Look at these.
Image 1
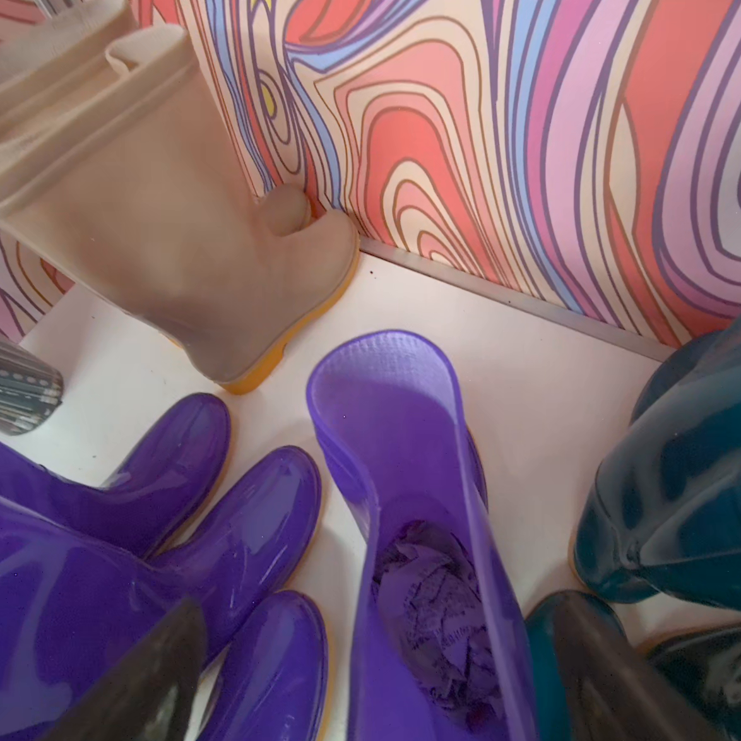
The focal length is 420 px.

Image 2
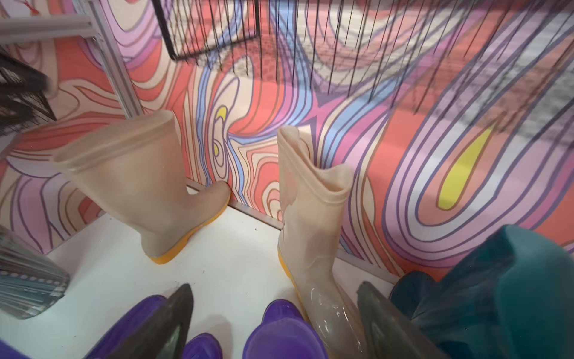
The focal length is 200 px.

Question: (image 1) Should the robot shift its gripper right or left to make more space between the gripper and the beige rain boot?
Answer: Right.

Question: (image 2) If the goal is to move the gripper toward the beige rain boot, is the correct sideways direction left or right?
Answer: Left.

